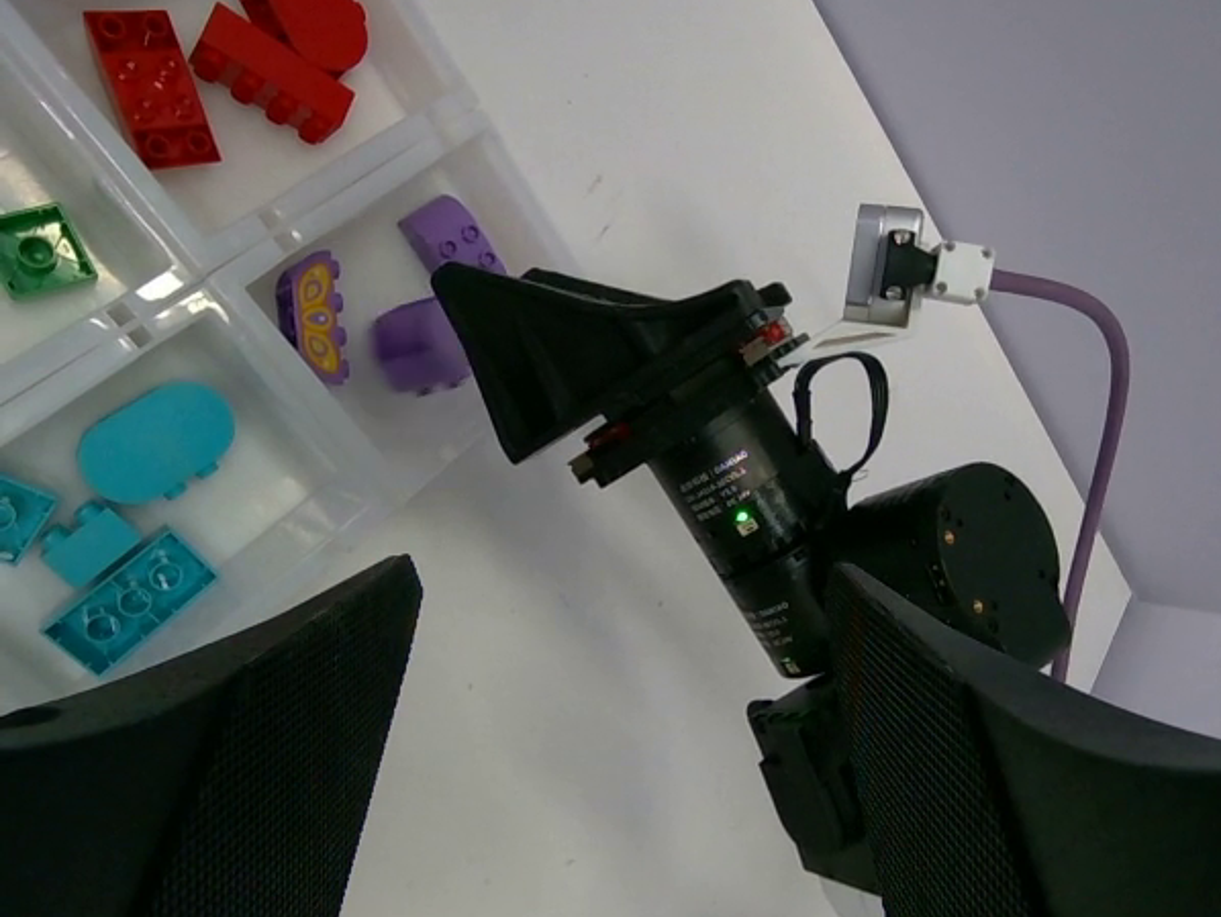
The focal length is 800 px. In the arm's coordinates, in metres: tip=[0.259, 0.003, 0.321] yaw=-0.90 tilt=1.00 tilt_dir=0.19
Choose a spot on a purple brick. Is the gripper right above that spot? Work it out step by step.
Purple brick: at (415, 344)
Spot straight below the gripper: (275, 487)
Gap right in the image ≈ 0.055 m
Gap up in the image ≈ 0.073 m
Image right, in the arm's axes = (cos(yaw), sin(yaw)) = (cos(-0.90), sin(-0.90)) = (0.622, -0.783)
Image up, in the arm's axes = (-sin(yaw), cos(yaw)) = (0.783, 0.622)
Move = gap right × image right + gap up × image up = 0.055 × (0.622, -0.783) + 0.073 × (0.783, 0.622) = (0.091, 0.002) m
Goal = tip + move = (0.259, 0.003) + (0.091, 0.002) = (0.350, 0.005) m
Distance to move = √(0.091² + 0.002²) = 0.091 m
Lined up (within 0.02 m)? 0.091 ≥ 0.02, so no
